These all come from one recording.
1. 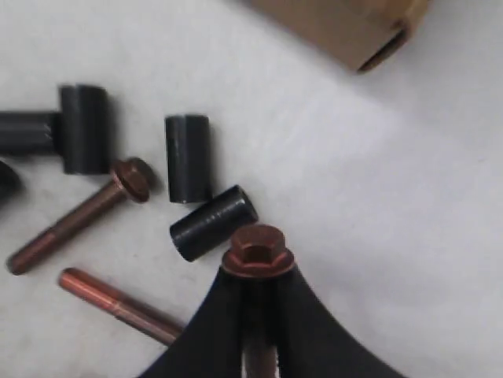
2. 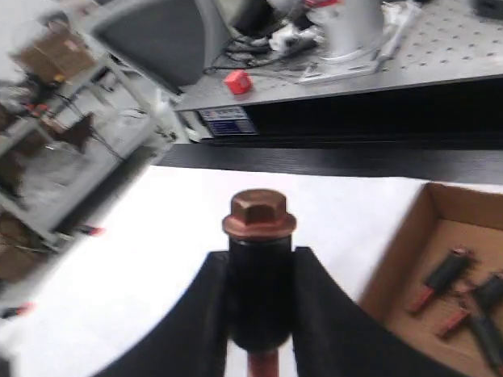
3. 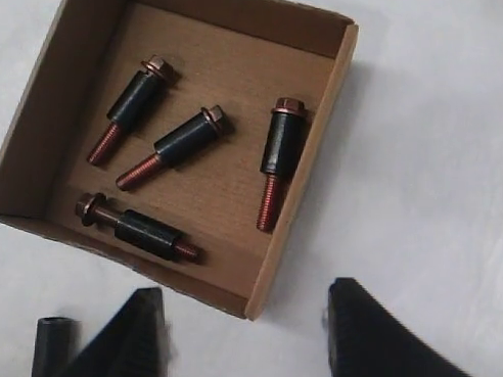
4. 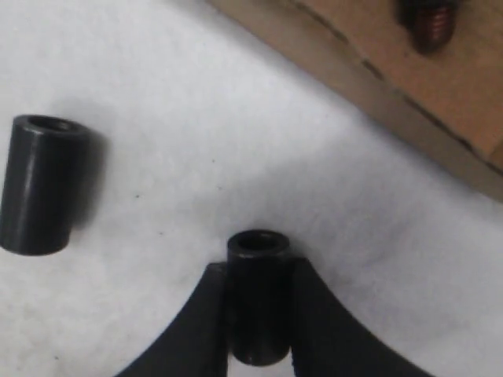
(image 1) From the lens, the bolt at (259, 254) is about 96 mm away.
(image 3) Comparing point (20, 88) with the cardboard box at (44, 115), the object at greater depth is point (20, 88).
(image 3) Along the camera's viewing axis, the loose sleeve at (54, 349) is 281 mm out.
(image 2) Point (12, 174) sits 2420 mm from the camera.
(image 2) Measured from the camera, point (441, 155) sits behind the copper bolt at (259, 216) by 315 mm.
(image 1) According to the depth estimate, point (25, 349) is 167 mm from the camera.
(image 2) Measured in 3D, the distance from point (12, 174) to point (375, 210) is 2552 mm.
